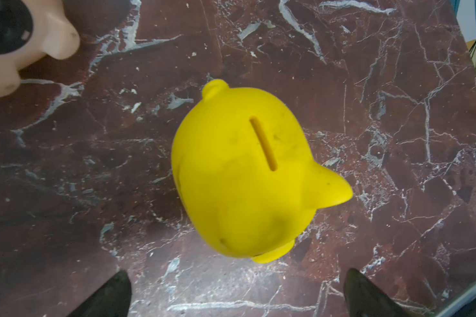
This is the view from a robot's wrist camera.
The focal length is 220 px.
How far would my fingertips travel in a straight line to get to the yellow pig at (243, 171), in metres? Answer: Approximately 0.049 metres.
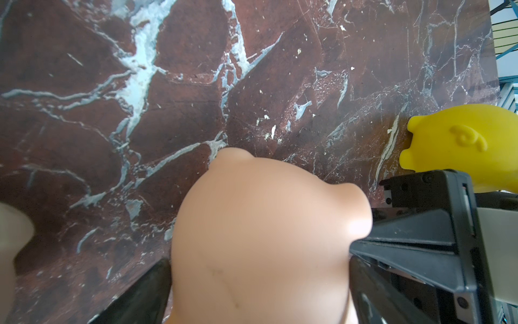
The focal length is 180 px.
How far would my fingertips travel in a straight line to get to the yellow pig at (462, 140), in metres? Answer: Approximately 0.247 metres.
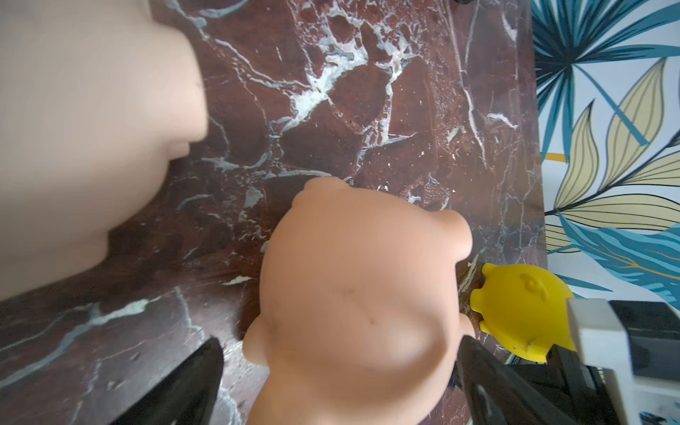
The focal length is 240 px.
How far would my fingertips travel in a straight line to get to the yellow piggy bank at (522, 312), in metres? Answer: Approximately 0.288 metres.
